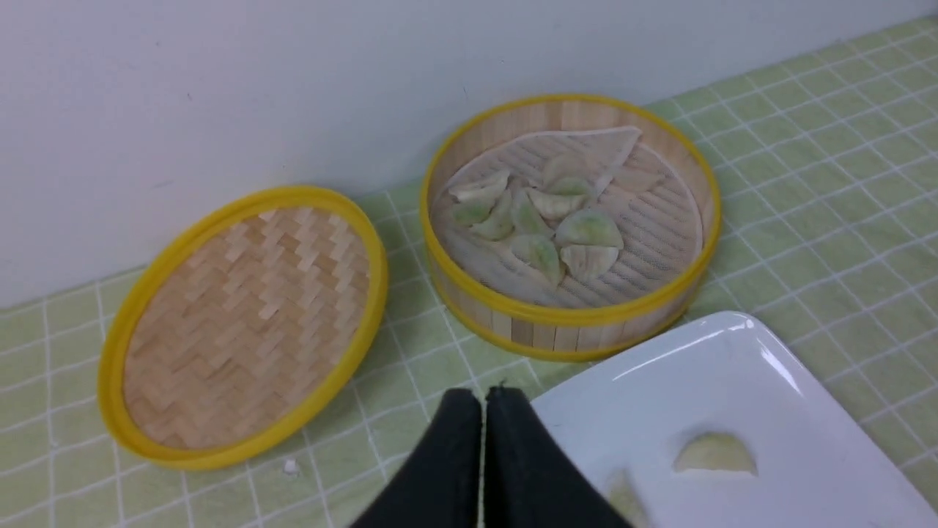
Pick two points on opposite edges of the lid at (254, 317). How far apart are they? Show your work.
Physical span ~ 25.7 cm
Edge pixels: (125, 447), (361, 211)
Span in the image = sqrt((361 - 125)**2 + (447 - 211)**2) = 334 px
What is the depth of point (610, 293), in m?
0.561
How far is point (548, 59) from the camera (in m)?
0.638
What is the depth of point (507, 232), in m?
0.585
